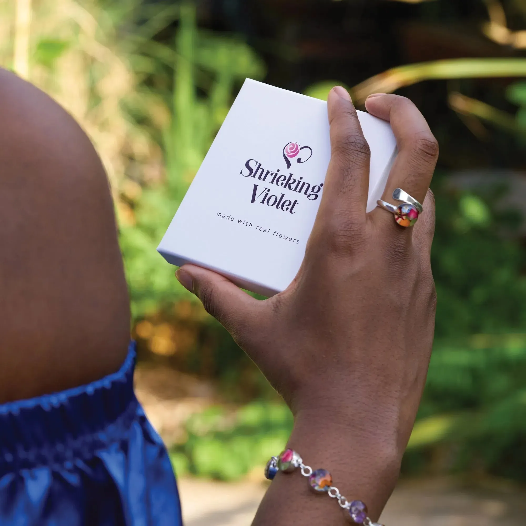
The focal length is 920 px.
A string stretched from the silver ring @ [403, 209] to the white gift box @ [264, 188] would measure 96 mm.
Of the white gift box and the silver ring, the one nearer the lens is the silver ring.
Seen from the camera, the spot at pixel [368, 316] lies at a depth of 392 mm.
The spot at pixel [63, 391] and the spot at pixel [106, 285] sit about 53 mm from each other.
